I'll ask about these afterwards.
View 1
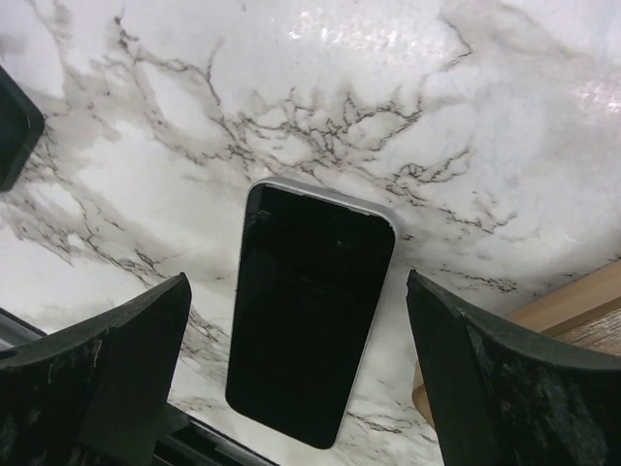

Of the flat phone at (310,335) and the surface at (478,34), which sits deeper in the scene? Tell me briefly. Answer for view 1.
Farther: the flat phone at (310,335)
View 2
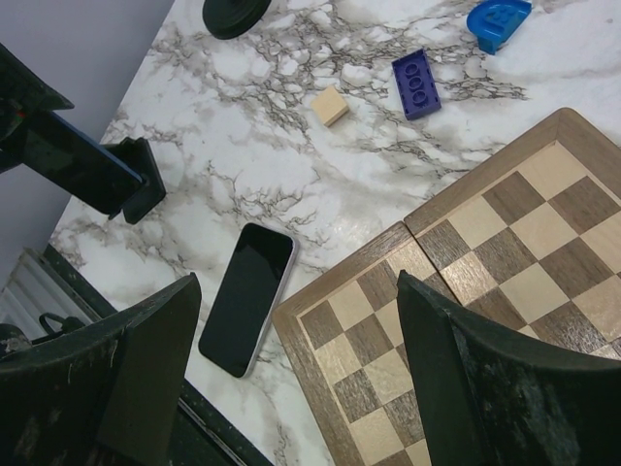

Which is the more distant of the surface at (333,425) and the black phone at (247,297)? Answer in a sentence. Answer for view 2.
The black phone at (247,297) is farther.
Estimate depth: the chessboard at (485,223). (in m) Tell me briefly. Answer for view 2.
Maybe 0.28 metres.
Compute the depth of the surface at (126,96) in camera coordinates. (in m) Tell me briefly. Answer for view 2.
0.59 metres from the camera.
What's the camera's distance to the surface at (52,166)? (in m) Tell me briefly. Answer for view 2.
Close to 0.42 metres.
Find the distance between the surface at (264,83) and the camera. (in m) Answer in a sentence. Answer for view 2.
The camera is 0.46 metres from the surface at (264,83).
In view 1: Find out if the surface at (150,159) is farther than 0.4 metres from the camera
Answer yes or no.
No
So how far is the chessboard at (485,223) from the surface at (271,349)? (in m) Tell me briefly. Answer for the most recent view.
Just about 0.22 metres.
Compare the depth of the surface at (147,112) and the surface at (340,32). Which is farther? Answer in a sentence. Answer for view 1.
The surface at (147,112) is more distant.
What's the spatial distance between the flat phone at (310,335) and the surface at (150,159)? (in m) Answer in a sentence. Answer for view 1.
That's roughly 0.12 metres.
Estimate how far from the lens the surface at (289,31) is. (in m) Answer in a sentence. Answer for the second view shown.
It's about 0.46 metres away.
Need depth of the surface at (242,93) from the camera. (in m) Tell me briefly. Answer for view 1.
Depth: 0.17 metres.
